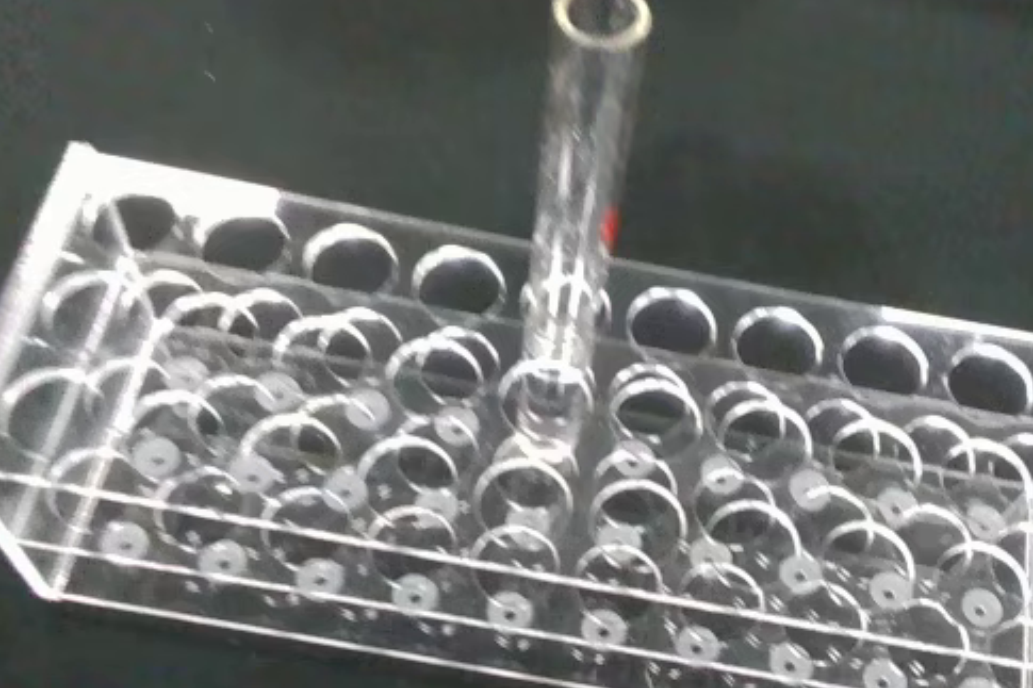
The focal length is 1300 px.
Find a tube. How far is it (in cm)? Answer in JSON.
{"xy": [603, 22], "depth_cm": 22.2}
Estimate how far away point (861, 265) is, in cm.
39.1
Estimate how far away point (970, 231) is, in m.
0.402
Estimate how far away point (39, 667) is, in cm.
31.1
